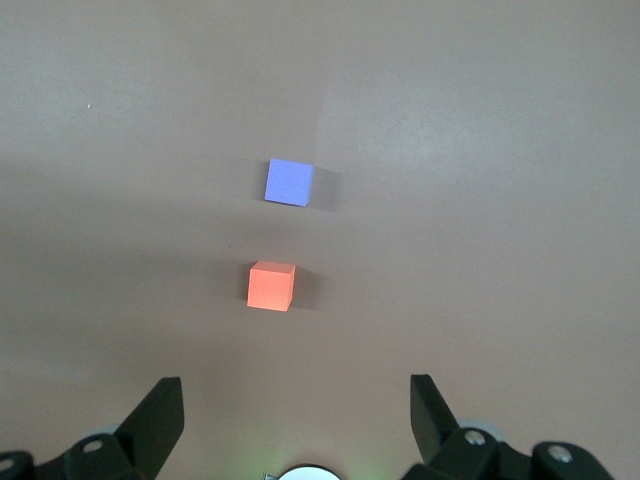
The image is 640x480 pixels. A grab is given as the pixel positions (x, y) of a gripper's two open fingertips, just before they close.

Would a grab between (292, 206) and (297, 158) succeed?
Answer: Yes

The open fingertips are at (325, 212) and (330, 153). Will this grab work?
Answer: No

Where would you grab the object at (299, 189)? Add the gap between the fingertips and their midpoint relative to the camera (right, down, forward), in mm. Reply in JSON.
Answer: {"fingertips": [[264, 177], [318, 186]], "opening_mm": 84, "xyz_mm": [-47, -90, 591]}

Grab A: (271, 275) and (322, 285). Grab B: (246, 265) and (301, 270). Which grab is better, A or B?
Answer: B

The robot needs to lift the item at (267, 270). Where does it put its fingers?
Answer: [[247, 281], [298, 288]]

